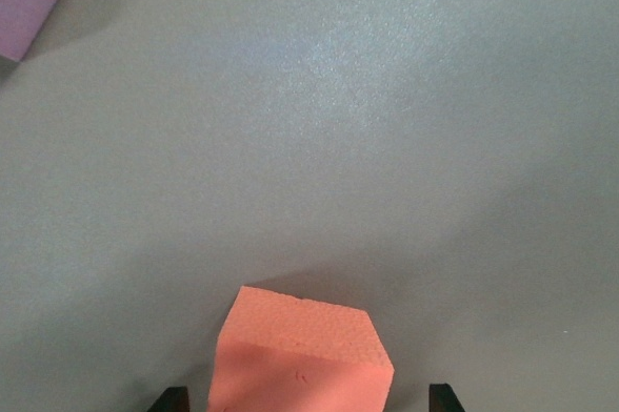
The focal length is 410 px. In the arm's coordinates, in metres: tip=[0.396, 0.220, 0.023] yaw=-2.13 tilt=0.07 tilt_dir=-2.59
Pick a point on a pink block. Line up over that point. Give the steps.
Pink block: pixel (24, 8)
Going straight down, the gripper lands at: (310, 390)
Error right in the picture ≈ -0.103 m
Error up in the picture ≈ 0.149 m
Picture right, in the arm's axes = (cos(yaw), sin(yaw)) = (cos(-2.13), sin(-2.13)) = (-0.531, -0.848)
Picture up, in the arm's axes = (-sin(yaw), cos(yaw)) = (0.848, -0.531)
Move = error right · picture right + error up · picture up = -0.103 · (-0.531, -0.848) + 0.149 · (0.848, -0.531) = (0.181, 0.008) m
New position = tip + move = (0.396, 0.220) + (0.181, 0.008) = (0.577, 0.228) m
Length of the move = √(0.181² + 0.008²) = 0.181 m
Lined up before the move (within 0.02 m)? 0.181 ≥ 0.02, so no
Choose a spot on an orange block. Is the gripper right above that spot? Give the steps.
Orange block: pixel (303, 374)
Going straight down, the gripper lands at: (310, 390)
Error right in the picture ≈ -0.002 m
Error up in the picture ≈ 0.021 m
Picture right, in the arm's axes = (cos(yaw), sin(yaw)) = (cos(-2.13), sin(-2.13)) = (-0.531, -0.848)
Picture up, in the arm's axes = (-sin(yaw), cos(yaw)) = (0.848, -0.531)
Move = error right · picture right + error up · picture up = -0.002 · (-0.531, -0.848) + 0.021 · (0.848, -0.531) = (0.019, -0.009) m
New position = tip + move = (0.396, 0.220) + (0.019, -0.009) = (0.415, 0.211) m
Length of the move = √(0.019² + (-0.009)²) = 0.021 m
Lined up (within 0.02 m)? 0.021 ≥ 0.02, so no
